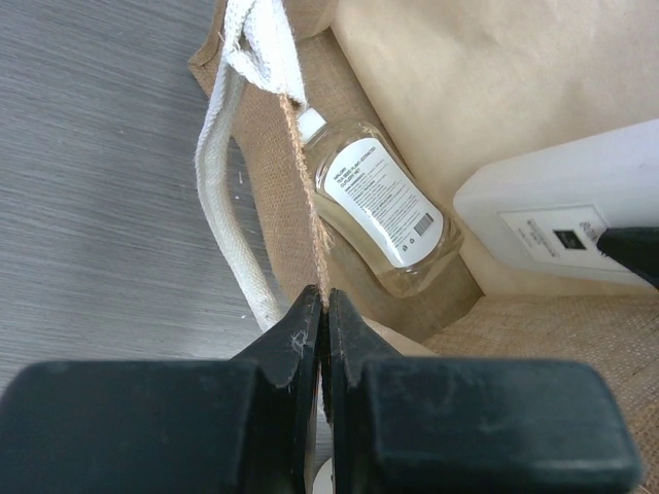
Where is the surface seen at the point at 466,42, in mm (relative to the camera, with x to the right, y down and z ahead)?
(93, -140, 271)

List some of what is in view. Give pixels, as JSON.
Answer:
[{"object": "amber clear bottle", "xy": [376, 206]}, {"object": "whitish strap", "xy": [218, 197]}]

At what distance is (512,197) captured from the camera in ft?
0.816

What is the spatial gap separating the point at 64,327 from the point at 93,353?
0.028 meters

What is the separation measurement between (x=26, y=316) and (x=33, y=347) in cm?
2.3

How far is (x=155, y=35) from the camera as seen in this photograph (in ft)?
1.114

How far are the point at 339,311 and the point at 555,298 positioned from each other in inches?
10.30

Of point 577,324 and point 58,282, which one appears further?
point 58,282

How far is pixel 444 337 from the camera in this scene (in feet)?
1.199

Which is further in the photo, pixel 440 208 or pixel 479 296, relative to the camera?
pixel 479 296

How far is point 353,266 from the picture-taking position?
346 millimetres

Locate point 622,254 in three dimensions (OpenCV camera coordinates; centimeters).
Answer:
(13.5, 0.3, 18.5)

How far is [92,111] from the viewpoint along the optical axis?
12.54 inches

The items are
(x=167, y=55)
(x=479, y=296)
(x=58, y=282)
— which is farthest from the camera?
(x=479, y=296)

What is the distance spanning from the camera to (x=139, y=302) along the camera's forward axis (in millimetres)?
315

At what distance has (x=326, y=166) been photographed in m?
0.326

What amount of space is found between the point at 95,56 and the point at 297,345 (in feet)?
1.134

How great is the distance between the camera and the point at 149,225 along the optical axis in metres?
0.323
